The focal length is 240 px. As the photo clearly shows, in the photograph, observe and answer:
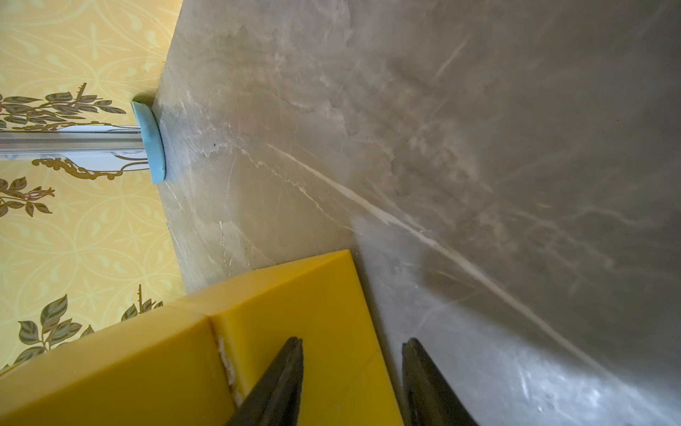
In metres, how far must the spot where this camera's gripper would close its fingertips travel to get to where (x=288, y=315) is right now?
0.028

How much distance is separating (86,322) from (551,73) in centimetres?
79.0

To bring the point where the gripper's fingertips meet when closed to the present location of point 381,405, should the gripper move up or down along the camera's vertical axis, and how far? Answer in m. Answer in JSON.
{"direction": "down", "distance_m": 0.046}

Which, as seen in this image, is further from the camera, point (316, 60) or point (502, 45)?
point (316, 60)

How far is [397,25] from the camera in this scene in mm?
100

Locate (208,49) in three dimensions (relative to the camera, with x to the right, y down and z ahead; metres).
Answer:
(-0.133, -0.148, 0.231)

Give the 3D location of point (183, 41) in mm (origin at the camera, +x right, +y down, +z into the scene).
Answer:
(-183, -181, 270)

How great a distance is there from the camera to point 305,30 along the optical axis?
0.137 metres

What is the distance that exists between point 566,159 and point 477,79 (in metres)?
0.037

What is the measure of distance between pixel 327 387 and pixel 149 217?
0.683 m

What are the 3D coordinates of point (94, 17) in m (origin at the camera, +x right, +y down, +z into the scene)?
(-0.289, -0.210, 0.275)

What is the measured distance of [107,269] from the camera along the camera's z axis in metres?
0.533

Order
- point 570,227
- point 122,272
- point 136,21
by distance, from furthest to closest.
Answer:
point 122,272 > point 136,21 > point 570,227

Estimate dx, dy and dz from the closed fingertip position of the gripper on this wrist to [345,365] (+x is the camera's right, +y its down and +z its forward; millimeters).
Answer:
(-1, 19, 23)

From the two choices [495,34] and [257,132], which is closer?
[495,34]

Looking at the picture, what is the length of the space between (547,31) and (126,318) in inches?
31.03

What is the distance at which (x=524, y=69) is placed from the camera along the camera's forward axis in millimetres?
75

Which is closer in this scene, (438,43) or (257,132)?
(438,43)

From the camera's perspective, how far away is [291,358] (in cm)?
8.1

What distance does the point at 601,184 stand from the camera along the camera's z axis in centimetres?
6.8

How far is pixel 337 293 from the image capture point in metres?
0.127

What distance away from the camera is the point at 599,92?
6.5 centimetres

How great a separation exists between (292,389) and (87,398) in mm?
56

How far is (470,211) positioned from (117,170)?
2.464 feet

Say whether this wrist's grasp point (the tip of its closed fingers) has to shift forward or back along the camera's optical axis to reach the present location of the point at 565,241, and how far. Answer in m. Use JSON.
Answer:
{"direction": "back", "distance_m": 0.019}

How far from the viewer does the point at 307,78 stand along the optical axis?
14.4 cm

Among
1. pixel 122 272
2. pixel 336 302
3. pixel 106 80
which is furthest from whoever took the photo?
pixel 122 272
